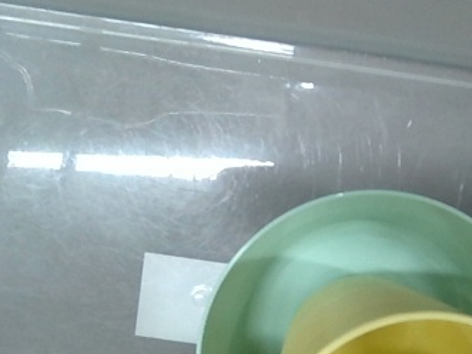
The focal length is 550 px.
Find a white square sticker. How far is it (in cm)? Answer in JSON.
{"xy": [170, 299], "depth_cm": 23.0}
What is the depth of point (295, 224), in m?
0.21
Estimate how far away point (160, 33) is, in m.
0.22
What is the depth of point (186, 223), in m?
0.23
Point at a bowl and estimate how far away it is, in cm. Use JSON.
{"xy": [391, 244], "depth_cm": 21.8}
